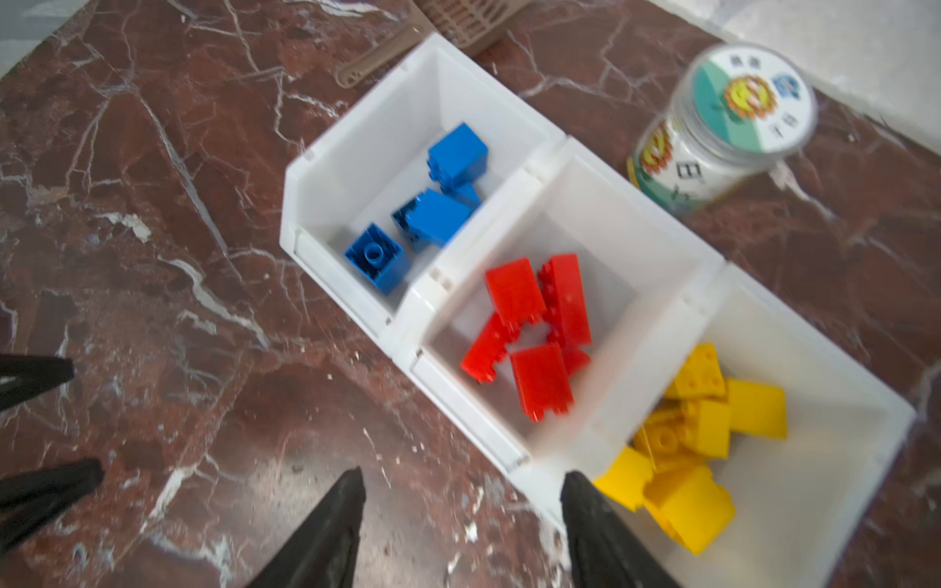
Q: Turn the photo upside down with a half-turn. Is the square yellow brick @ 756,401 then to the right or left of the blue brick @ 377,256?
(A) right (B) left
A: (B) left
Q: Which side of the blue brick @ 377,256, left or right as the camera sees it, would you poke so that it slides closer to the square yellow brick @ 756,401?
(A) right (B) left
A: (B) left
